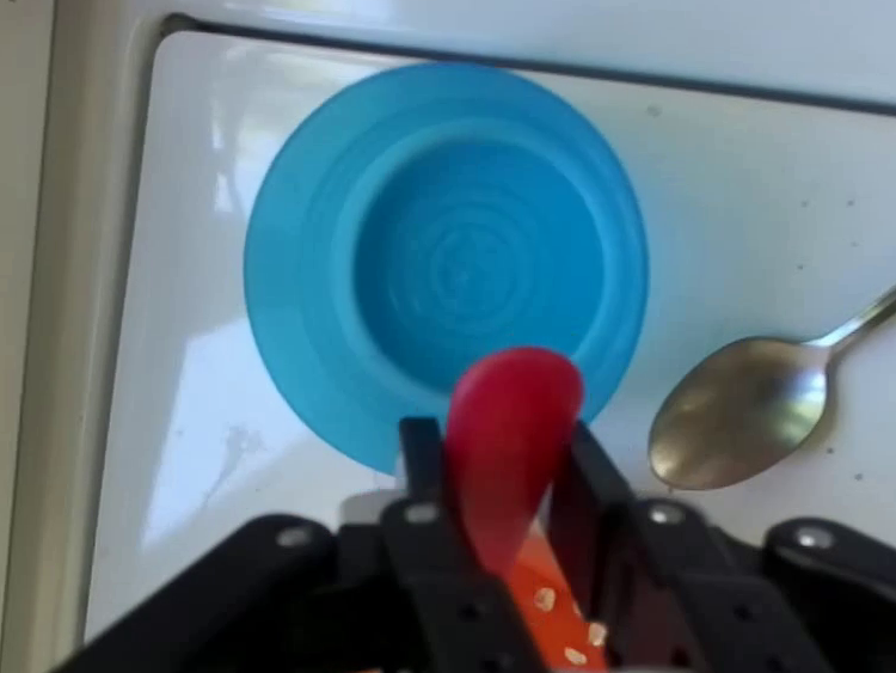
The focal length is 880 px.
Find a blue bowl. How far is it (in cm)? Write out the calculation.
Pixel: (447, 248)
Edge pixels: (248, 308), (637, 206)
Size in pixels = sqrt((637 - 248)^2 + (308 - 206)^2) = 402 px
Actual size: about 11.9 cm
Depth = focal length * actual size / size in pixels = 880 * 11.9 / 402 = 26.0 cm
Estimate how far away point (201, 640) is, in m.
0.10
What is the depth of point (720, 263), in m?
0.25
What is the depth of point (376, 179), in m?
0.27
